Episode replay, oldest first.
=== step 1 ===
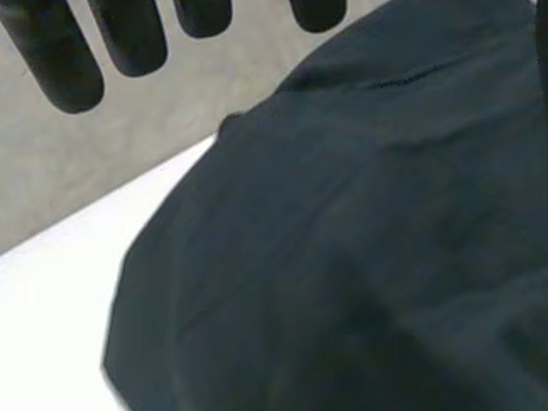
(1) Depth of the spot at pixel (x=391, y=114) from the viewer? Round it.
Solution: The spot at pixel (x=391, y=114) lies at roughly 16 in from the camera.
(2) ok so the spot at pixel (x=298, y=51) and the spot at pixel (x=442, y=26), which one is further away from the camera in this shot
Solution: Of the spot at pixel (x=298, y=51) and the spot at pixel (x=442, y=26), the more remote from the camera is the spot at pixel (x=298, y=51).
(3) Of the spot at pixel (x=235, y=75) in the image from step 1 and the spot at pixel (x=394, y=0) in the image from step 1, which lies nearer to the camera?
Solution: Measured from the camera, the closer of the spot at pixel (x=235, y=75) in the image from step 1 and the spot at pixel (x=394, y=0) in the image from step 1 is the spot at pixel (x=394, y=0) in the image from step 1.
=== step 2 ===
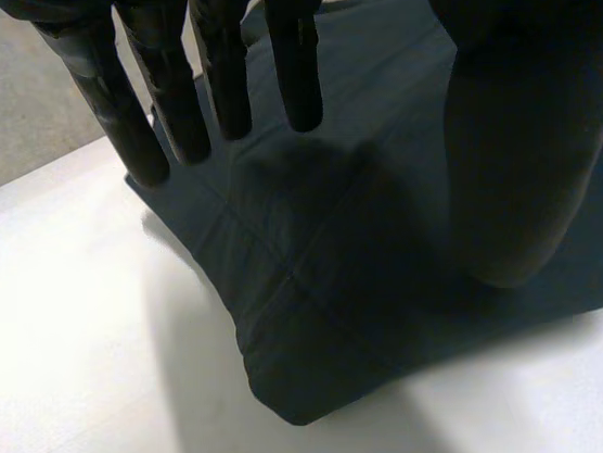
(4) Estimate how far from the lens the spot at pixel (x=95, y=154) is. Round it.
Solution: The spot at pixel (x=95, y=154) appears at a camera distance of 22 in.
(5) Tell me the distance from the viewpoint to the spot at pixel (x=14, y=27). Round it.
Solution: Seen from the camera, the spot at pixel (x=14, y=27) lies at a depth of 21 in.
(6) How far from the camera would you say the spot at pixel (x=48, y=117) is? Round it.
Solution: The estimated depth of the spot at pixel (x=48, y=117) from the camera is 23 in.
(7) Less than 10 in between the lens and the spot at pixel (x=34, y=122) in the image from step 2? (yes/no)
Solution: no
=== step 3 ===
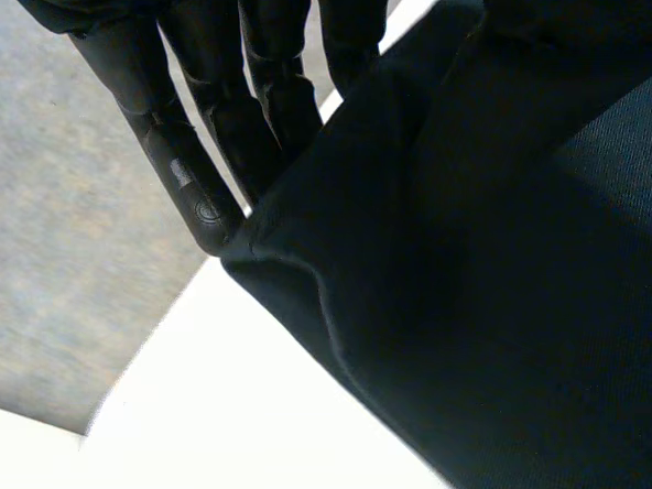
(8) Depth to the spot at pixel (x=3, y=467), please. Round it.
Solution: The spot at pixel (x=3, y=467) is at a depth of 19 in.
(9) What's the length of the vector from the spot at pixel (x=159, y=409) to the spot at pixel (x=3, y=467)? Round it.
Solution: The distance from the spot at pixel (x=159, y=409) to the spot at pixel (x=3, y=467) is 7 in.
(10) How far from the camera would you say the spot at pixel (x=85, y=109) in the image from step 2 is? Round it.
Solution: Looking through the camera, the spot at pixel (x=85, y=109) in the image from step 2 is about 24 in away.
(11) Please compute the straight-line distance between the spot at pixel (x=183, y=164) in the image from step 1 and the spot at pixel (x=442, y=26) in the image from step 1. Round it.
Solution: distance from the spot at pixel (x=183, y=164) in the image from step 1 to the spot at pixel (x=442, y=26) in the image from step 1 is roughly 13 in
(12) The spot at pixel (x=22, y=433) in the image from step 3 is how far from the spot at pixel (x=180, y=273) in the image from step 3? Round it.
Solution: As the crow flies, the spot at pixel (x=180, y=273) in the image from step 3 to the spot at pixel (x=22, y=433) in the image from step 3 is 11 in.
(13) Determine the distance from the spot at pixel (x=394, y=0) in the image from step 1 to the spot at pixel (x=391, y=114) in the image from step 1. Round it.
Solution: The distance from the spot at pixel (x=394, y=0) in the image from step 1 to the spot at pixel (x=391, y=114) in the image from step 1 is 5 in.
